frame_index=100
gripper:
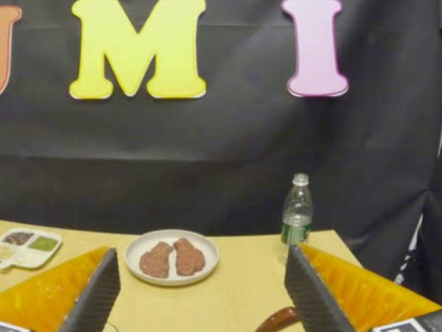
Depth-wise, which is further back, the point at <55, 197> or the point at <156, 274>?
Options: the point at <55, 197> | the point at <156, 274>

the point at <55, 197>

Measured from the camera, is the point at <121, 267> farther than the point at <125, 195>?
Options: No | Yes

No

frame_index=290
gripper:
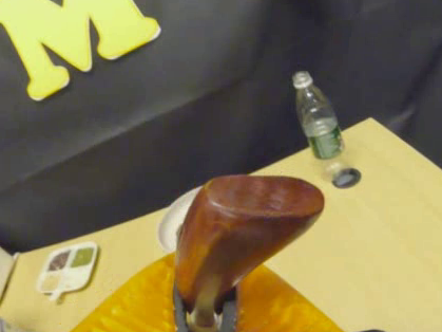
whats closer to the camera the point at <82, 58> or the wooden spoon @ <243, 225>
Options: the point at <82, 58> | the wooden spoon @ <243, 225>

the wooden spoon @ <243, 225>

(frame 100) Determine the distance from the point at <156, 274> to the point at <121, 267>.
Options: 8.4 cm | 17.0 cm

8.4 cm

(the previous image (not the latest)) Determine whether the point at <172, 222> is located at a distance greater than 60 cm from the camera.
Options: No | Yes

Yes

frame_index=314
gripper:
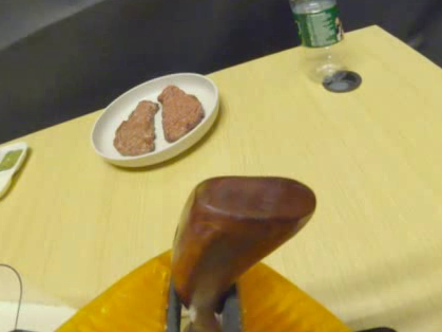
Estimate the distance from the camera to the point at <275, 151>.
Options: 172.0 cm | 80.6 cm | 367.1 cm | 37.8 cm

37.8 cm

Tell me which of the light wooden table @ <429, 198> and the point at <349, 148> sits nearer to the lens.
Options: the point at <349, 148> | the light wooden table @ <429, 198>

the light wooden table @ <429, 198>

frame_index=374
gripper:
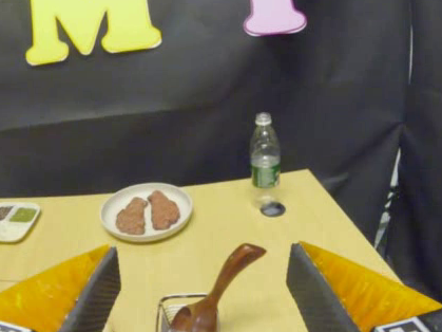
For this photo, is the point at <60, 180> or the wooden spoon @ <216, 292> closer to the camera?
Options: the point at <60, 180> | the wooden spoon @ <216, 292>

the wooden spoon @ <216, 292>

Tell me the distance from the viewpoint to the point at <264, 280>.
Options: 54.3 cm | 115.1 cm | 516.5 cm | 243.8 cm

54.3 cm

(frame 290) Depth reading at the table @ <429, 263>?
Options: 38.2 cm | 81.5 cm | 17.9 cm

38.2 cm

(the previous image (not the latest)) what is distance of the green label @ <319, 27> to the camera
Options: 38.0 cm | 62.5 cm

38.0 cm

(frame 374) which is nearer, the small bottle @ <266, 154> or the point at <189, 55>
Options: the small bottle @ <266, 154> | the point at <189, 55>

the small bottle @ <266, 154>

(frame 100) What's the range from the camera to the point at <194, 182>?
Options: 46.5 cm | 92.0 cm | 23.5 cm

92.0 cm

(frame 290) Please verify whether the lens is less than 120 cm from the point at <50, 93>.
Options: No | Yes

Yes

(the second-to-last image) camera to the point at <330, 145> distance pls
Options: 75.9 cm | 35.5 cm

35.5 cm

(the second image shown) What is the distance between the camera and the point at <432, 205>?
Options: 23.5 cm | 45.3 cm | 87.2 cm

45.3 cm

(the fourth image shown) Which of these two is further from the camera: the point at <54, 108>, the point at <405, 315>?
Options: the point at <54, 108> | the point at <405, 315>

the point at <54, 108>

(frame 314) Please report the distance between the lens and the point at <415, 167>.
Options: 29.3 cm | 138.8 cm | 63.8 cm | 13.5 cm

29.3 cm

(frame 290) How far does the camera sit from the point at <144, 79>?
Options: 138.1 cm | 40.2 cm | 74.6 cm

74.6 cm

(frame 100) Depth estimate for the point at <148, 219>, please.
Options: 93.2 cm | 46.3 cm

93.2 cm

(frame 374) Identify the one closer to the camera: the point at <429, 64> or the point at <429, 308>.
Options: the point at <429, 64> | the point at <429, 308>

the point at <429, 308>

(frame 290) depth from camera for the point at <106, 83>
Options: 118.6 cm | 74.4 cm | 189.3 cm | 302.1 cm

74.4 cm

